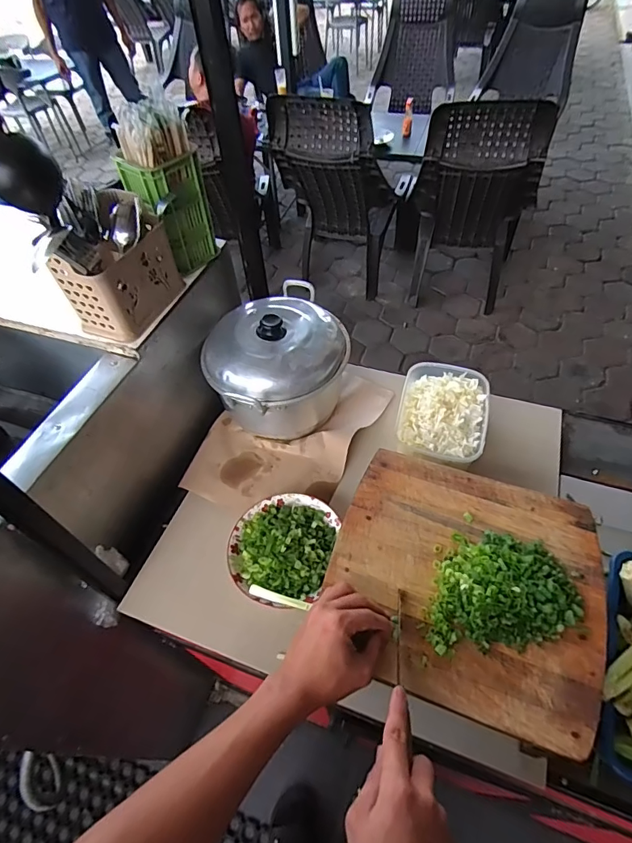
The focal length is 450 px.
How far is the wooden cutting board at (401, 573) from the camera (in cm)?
52.2
